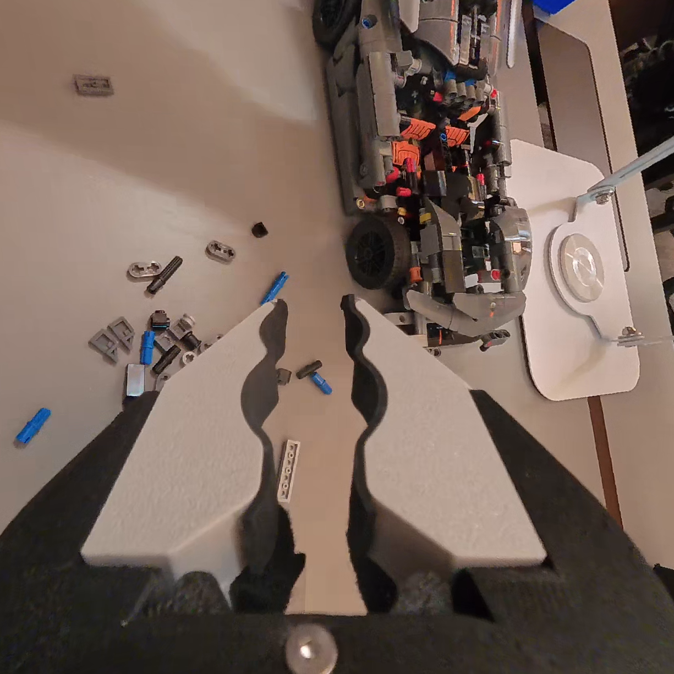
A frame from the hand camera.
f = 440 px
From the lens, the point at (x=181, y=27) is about 249mm away.
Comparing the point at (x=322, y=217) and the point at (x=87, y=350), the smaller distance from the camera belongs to the point at (x=87, y=350).
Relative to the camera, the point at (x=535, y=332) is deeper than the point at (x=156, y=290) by 155mm.
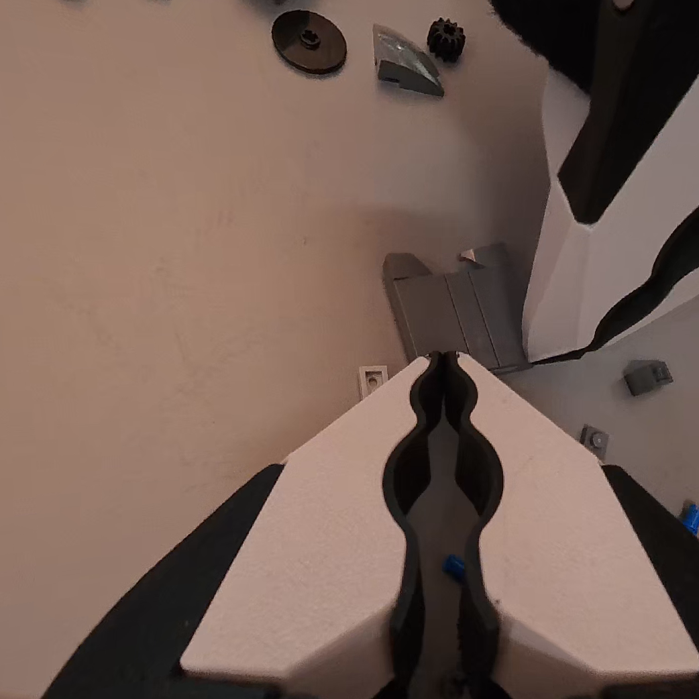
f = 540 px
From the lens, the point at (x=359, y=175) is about 185mm away.
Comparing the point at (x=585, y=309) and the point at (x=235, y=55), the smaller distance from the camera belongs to the point at (x=585, y=309).
